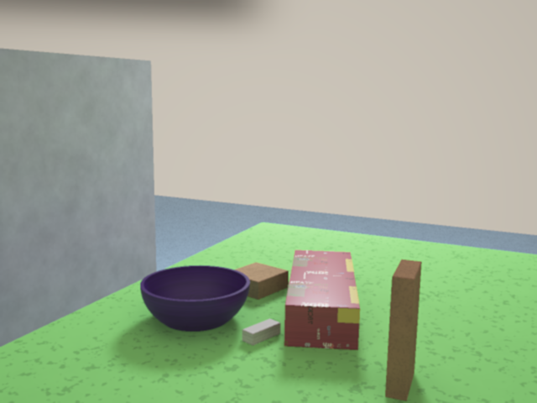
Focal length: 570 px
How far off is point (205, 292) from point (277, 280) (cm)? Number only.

11.9

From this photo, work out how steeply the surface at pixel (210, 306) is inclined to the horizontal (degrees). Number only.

83

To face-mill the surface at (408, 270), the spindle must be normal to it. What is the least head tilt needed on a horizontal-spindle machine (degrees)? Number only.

90

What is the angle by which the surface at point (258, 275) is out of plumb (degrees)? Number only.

90

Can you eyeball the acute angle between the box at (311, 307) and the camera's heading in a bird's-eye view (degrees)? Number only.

5

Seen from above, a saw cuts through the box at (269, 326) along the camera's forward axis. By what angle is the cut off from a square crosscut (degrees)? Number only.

46

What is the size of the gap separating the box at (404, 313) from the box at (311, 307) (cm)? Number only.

5.9

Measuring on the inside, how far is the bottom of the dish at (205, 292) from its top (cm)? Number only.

4.7

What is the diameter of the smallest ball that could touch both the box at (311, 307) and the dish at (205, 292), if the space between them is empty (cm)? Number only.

5.3

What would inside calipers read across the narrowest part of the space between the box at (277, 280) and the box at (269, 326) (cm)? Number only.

10.9

